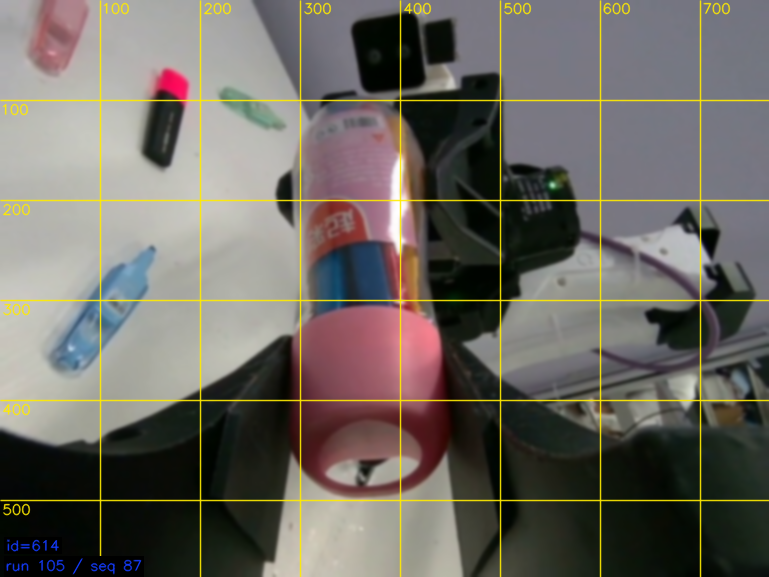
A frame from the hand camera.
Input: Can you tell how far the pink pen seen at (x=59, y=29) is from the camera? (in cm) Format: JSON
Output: {"value_cm": 34.3}
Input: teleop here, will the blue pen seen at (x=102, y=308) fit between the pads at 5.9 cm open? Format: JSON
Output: {"value": true}
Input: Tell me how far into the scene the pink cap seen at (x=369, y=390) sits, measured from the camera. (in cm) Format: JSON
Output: {"value_cm": 11.0}
